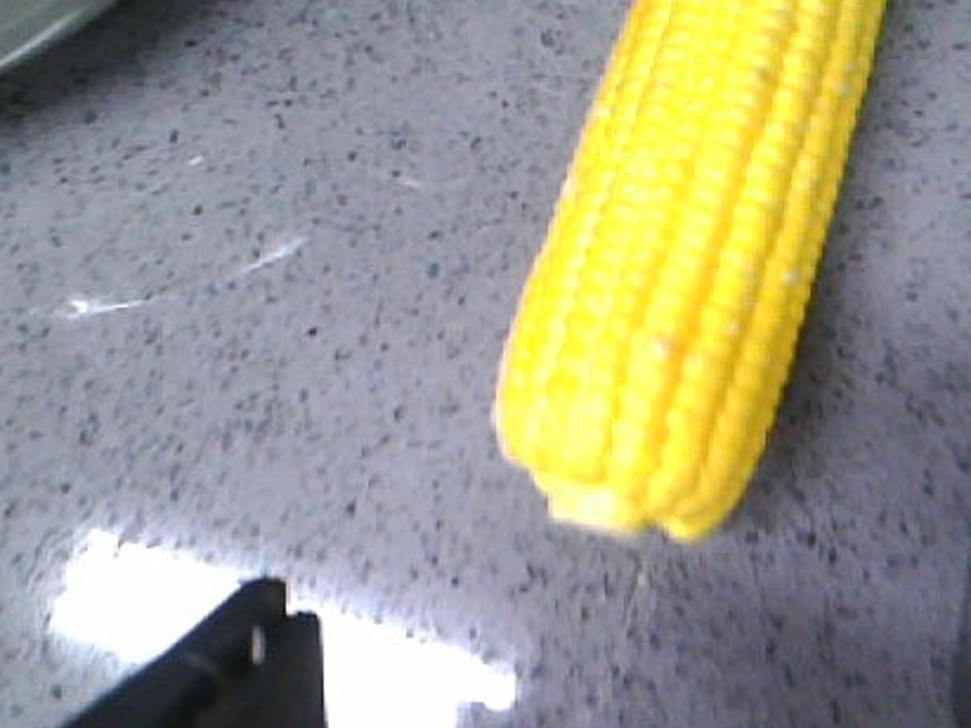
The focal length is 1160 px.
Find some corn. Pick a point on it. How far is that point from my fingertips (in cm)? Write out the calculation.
Where the fingertips would meet: at (641, 653), depth: about 11.7 cm
Corn: at (714, 176), depth: about 20.0 cm
Ahead = object depth - fingertip depth = 20.0 - 11.7 = 8.3 cm
Right of the fingertips: about 1.5 cm
Down from the fingertips: about -5.9 cm
Straight-line distance = sqrt(ahead^2 + right^2 + down^2) = sqrt(8.3^2 + 1.5^2 + (-5.9)^2) = 10.3 cm
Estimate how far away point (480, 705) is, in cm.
22.7
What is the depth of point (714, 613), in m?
0.229
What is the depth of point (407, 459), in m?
0.239
